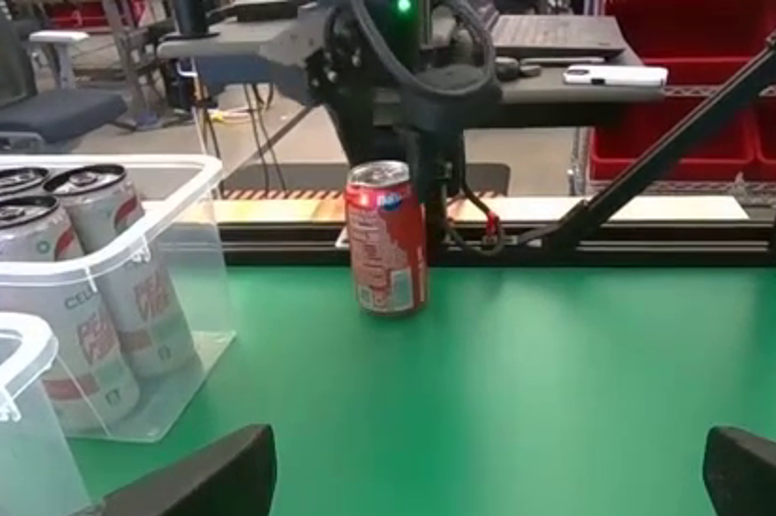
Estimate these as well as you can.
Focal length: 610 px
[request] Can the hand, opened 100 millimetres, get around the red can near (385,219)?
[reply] yep
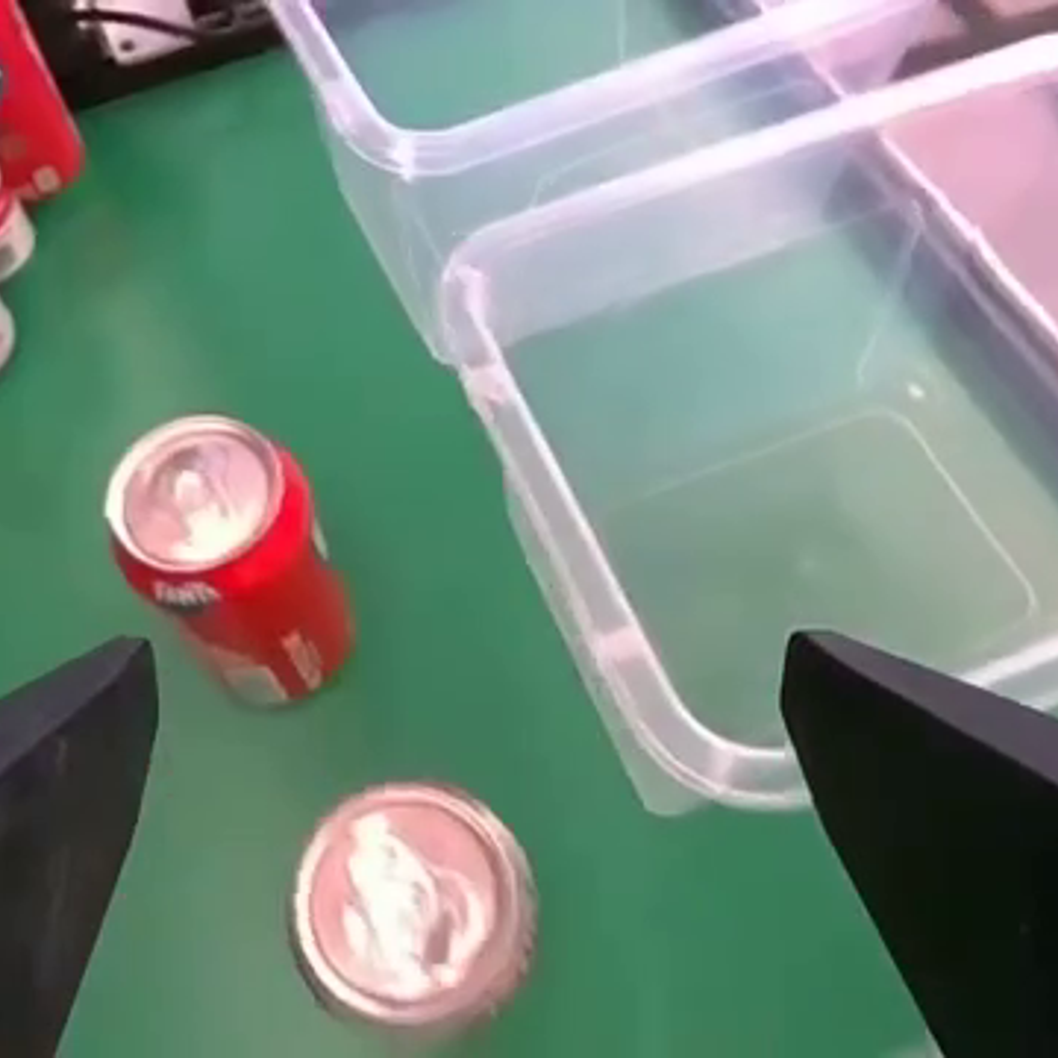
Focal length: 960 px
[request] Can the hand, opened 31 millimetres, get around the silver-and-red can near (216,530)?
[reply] nope
